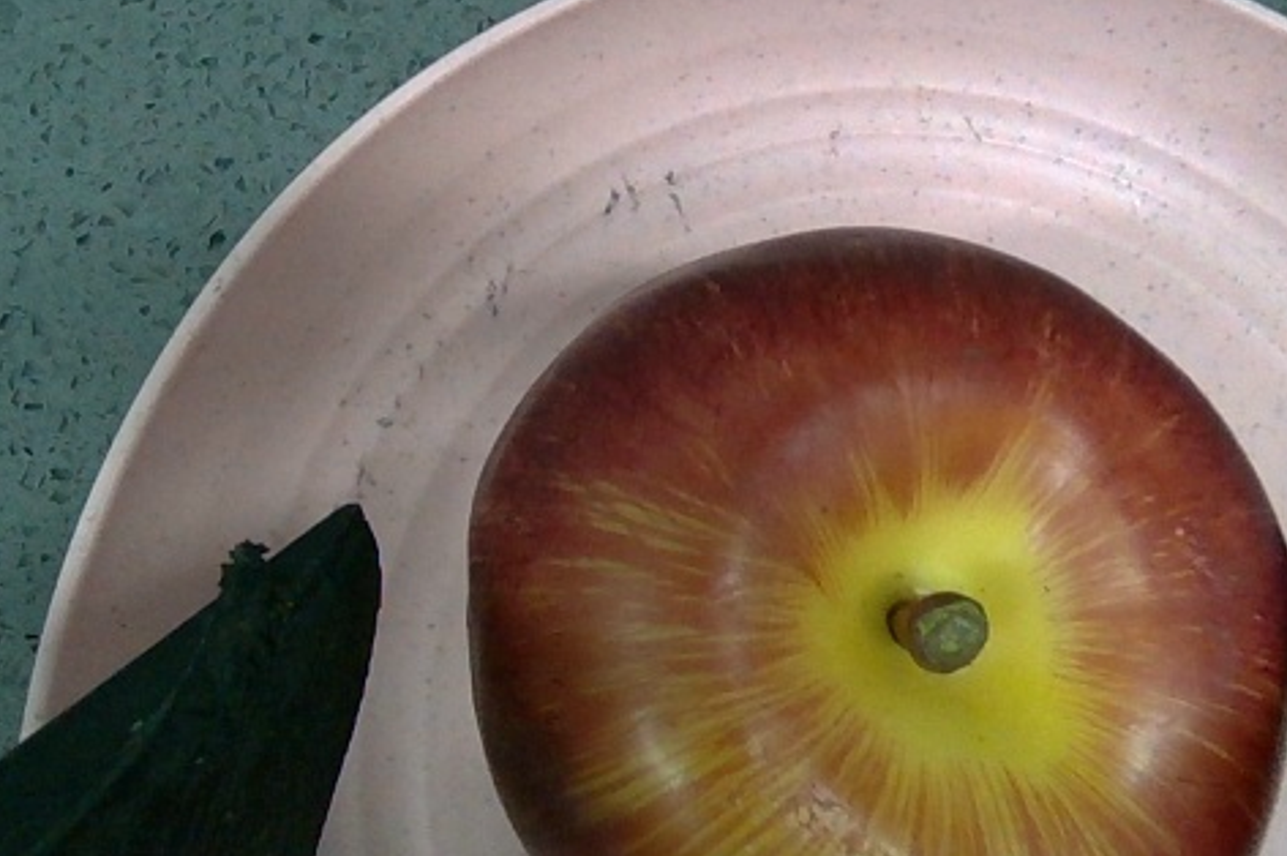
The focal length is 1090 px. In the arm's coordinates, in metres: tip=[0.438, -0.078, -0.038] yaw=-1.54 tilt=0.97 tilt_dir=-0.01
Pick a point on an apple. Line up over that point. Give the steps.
Apple: pixel (882, 576)
Spot straight below the gripper: (831, 551)
Gap right in the picture ≈ 0.001 m
Gap up in the picture ≈ -0.006 m
Picture right, in the arm's axes = (cos(yaw), sin(yaw)) = (cos(-1.54), sin(-1.54)) = (0.031, -1.000)
Picture up, in the arm's axes = (-sin(yaw), cos(yaw)) = (1.000, 0.031)
Move = gap right × picture right + gap up × picture up = 0.001 × (0.031, -1.000) + (-0.006) × (1.000, 0.031) = (-0.006, -0.001) m
Target = tip + move = (0.438, -0.078) + (-0.006, -0.001) = (0.432, -0.079) m
Length of the move = √((-0.006)² + (-0.001)²) = 0.006 m
Already lined up (within 0.02 m)? 0.006 < 0.02, so yes
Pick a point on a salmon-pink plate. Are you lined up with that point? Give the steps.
Salmon-pink plate: pixel (1078, 107)
Spot straight below the gripper: (831, 551)
Gap right in the picture ≈ 0.047 m
Gap up in the picture ≈ 0.081 m
Picture right, in the arm's axes = (cos(yaw), sin(yaw)) = (cos(-1.54), sin(-1.54)) = (0.031, -1.000)
Picture up, in the arm's axes = (-sin(yaw), cos(yaw)) = (1.000, 0.031)
Move = gap right × picture right + gap up × picture up = 0.047 × (0.031, -1.000) + 0.081 × (1.000, 0.031) = (0.082, -0.044) m
Target = tip + move = (0.438, -0.078) + (0.082, -0.044) = (0.520, -0.122) m
Length of the move = √(0.082² + (-0.044)²) = 0.093 m
Lined up (within 0.02 m)? 0.093 ≥ 0.02, so no
